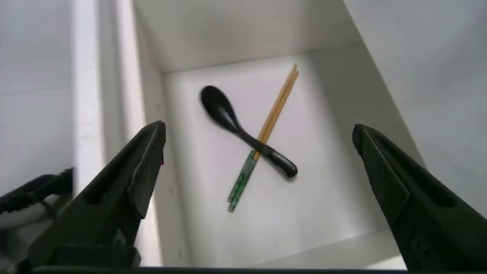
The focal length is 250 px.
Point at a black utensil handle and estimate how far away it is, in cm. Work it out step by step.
Position in the image: (275, 156)
Endpoints: (270, 151), (295, 174)
Apparent span = √((295 - 270)² + (174 - 151)²) = 34 px
Physical span ≈ 4.6 cm
Depth = focal length × physical span / apparent span = 250 × 4.6 / 34 = 33.8 cm
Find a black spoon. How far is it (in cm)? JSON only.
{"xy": [215, 102], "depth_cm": 36.3}
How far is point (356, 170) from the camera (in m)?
0.358
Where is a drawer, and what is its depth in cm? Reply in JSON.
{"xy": [160, 49], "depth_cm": 33.0}
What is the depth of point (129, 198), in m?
0.083
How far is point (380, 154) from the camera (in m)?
0.100
